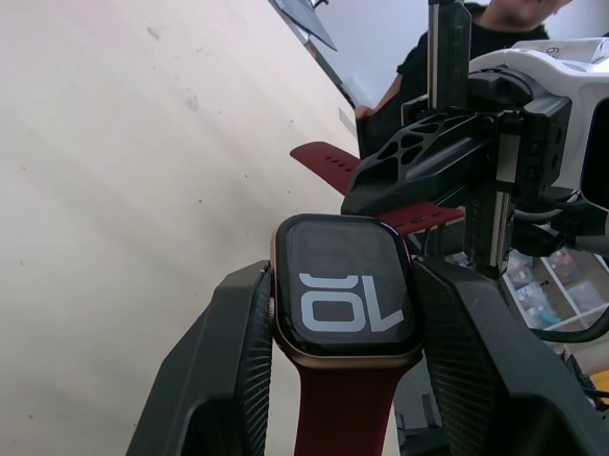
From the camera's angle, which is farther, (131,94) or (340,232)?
(131,94)

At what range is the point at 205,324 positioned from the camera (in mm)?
71

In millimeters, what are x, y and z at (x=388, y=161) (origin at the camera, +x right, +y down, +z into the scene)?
(29, -23, 146)

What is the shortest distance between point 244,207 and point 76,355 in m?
0.14

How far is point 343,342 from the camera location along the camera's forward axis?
0.08 m

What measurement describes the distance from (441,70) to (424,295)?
11.7 cm

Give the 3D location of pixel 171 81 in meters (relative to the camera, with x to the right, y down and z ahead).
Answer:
(-0.084, -0.092, 0.260)

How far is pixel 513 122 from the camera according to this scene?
15.4cm

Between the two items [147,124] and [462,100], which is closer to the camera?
[462,100]

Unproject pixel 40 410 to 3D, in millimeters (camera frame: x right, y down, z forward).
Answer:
(-71, 49, 110)

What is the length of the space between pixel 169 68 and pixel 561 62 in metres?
0.22

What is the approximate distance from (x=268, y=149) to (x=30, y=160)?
0.628 ft

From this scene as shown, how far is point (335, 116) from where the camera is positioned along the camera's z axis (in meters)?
0.58

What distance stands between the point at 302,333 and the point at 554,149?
0.13 metres

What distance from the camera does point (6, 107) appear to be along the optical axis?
0.15m

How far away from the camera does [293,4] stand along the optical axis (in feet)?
3.23

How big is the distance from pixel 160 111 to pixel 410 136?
0.15 metres

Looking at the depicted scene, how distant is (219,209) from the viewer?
228 millimetres

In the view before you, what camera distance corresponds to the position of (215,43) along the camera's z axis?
13.90 inches

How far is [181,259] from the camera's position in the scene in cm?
18.4

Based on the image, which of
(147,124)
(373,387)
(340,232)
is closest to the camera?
(373,387)

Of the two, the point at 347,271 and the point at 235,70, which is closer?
the point at 347,271

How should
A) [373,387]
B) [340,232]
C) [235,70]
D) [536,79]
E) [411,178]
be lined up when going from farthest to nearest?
[235,70] > [536,79] > [411,178] > [340,232] > [373,387]
